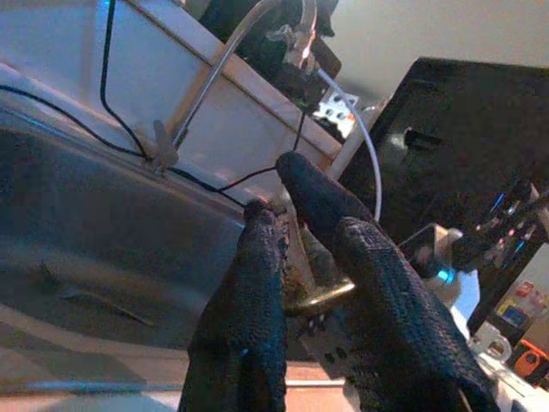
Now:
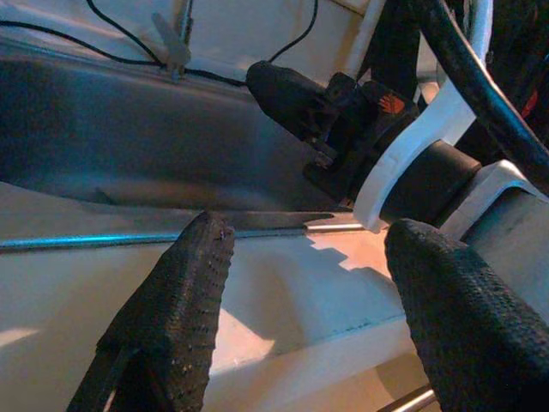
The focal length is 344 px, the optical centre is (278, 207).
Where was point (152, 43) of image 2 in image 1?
[144, 137]
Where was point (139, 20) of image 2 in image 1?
[139, 117]
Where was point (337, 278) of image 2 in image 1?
out of view
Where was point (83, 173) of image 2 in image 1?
[31, 243]
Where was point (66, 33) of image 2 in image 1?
[67, 111]
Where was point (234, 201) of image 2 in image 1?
[178, 301]
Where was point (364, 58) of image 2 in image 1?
hidden
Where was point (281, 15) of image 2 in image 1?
[265, 143]
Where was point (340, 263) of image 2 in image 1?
out of view
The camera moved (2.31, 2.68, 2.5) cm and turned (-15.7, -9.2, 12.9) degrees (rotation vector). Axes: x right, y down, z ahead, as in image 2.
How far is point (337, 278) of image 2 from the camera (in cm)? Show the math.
In image 1: out of view, so can't triangulate
Depth by eye ~ 15.1 cm
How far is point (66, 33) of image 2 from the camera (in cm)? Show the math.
In image 1: (67, 111)
Lens distortion: small
Corrected for the turn = (67, 111) rotated by (15.7, 9.2, -12.9) degrees = (94, 60)
Disparity in x = 94 - 66 = 28 px
Pixels from centre = 94 - 278 = -184 px
Depth = (focal length * move right - pixels from centre * move ahead) / disparity = (344 * 2.31 - (-184) * 2.5) / 28 = (794.64 - (-460)) / 28 = 1254.64 / 28 = 44.8 cm
